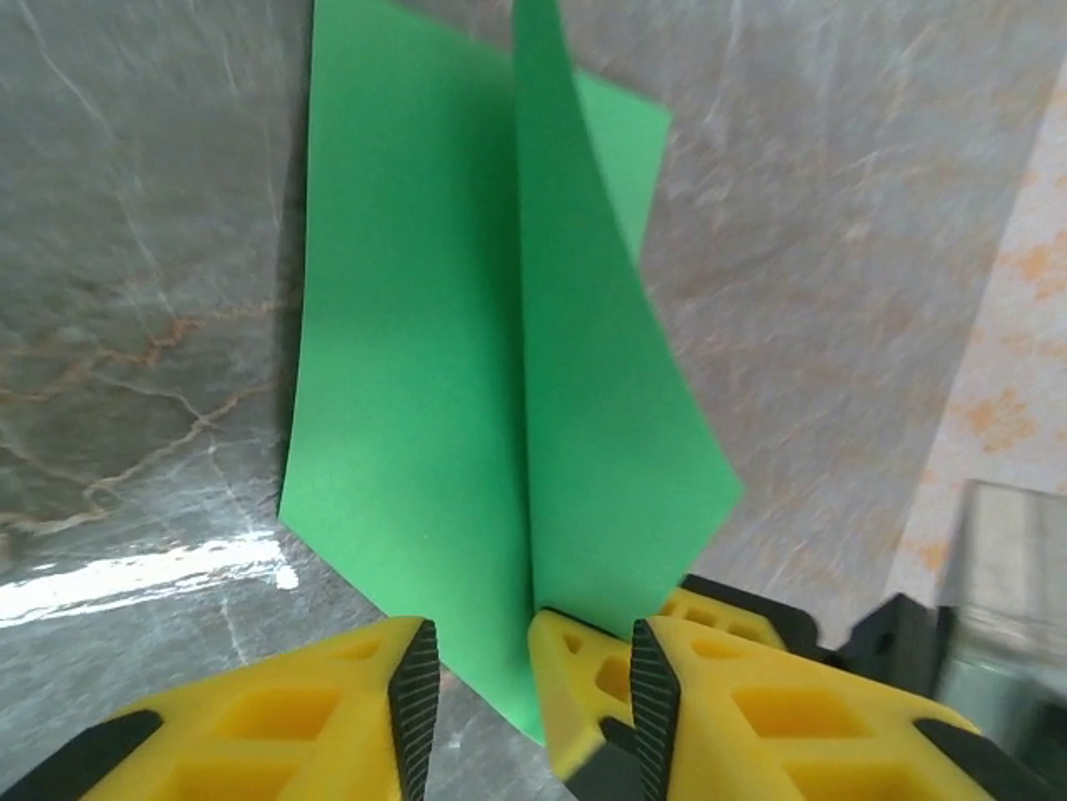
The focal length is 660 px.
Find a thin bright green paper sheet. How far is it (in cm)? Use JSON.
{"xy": [505, 454], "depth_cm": 16.1}
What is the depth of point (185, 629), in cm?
11.6
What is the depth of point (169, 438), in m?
0.10
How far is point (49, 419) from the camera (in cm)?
9.2
